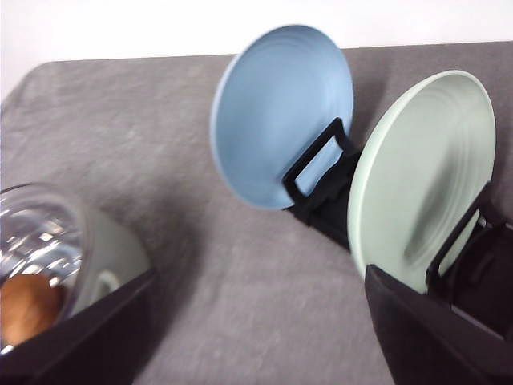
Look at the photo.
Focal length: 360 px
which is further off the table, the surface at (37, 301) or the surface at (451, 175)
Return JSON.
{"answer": "surface at (37, 301)"}

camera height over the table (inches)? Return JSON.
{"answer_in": 15.8}

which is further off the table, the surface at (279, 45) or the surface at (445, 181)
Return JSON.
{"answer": "surface at (279, 45)"}

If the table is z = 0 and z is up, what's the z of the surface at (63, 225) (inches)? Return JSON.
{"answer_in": 4.1}

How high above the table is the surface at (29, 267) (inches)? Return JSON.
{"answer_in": 2.4}

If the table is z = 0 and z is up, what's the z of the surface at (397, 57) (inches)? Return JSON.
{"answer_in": 0.0}

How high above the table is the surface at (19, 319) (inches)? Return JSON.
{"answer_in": 4.0}

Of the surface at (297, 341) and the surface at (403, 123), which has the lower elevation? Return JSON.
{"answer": "surface at (297, 341)"}

